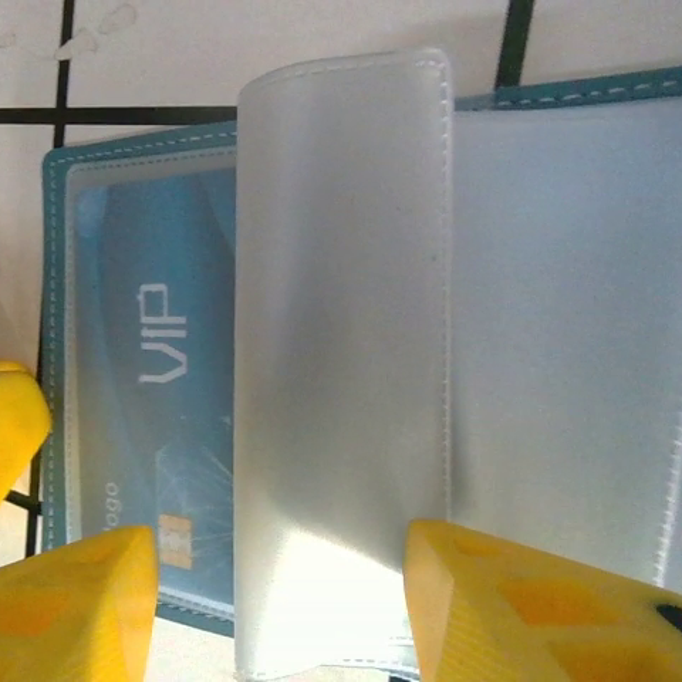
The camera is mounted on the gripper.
To line the gripper up with the gold chip, it needs to move 2.0 centimeters left.
Ignoring sideways offset, the gold chip is ahead of the fingertips along the tool axis by 1.9 centimeters.
